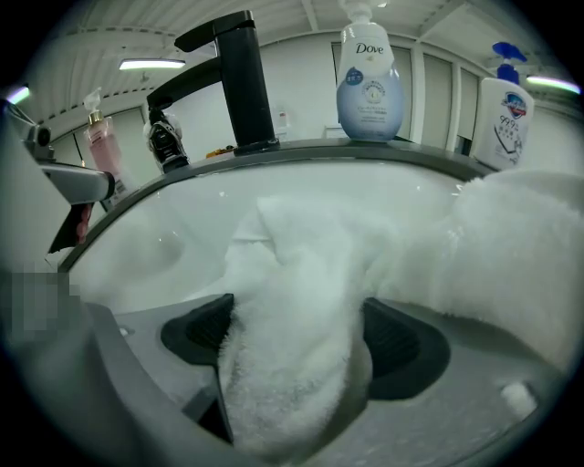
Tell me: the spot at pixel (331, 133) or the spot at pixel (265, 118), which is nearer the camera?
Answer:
the spot at pixel (265, 118)
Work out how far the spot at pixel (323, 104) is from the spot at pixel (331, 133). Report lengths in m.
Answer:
0.8 m
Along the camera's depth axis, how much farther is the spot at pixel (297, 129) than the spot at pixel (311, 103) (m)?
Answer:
0.4 m
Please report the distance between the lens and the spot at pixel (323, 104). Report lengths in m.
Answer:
2.1 m
